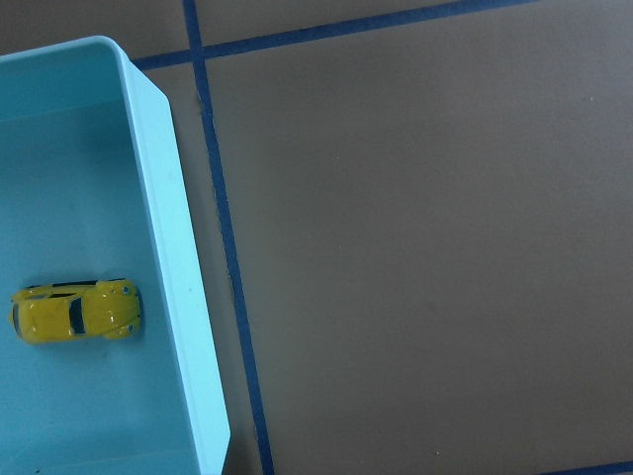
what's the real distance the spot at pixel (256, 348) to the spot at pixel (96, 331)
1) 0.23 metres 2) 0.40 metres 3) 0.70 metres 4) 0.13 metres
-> 4) 0.13 metres
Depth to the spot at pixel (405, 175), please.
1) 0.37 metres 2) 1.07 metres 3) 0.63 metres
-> 1) 0.37 metres
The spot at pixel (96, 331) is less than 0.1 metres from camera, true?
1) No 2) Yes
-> 1) No
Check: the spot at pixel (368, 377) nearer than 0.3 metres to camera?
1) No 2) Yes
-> 1) No
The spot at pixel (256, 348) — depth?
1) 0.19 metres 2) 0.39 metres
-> 2) 0.39 metres
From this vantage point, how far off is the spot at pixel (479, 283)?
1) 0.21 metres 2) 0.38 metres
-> 2) 0.38 metres
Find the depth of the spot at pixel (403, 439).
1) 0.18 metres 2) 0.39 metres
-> 2) 0.39 metres
